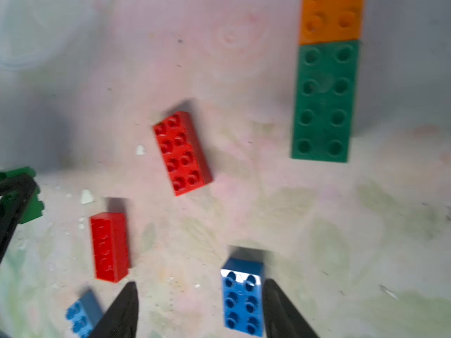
<question>Should a helper move the blue brick seen at (x=242, y=298) left or right, as seen here, to put it in line with the gripper? Return JSON.</question>
<answer>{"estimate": "left"}</answer>
<question>The long green brick seen at (x=322, y=100) is the destination. Which way should the blue brick seen at (x=242, y=298) be pushed: left or right? Return JSON.</question>
<answer>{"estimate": "right"}</answer>
<question>Taking the blue brick seen at (x=242, y=298) as the starting point, is the long green brick seen at (x=322, y=100) up or down in the frame? Return JSON.</question>
<answer>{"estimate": "up"}</answer>
<question>Would the fingertips overshoot the long green brick seen at (x=322, y=100) if the gripper advanced 10 centimetres? Return JSON.</question>
<answer>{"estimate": true}</answer>
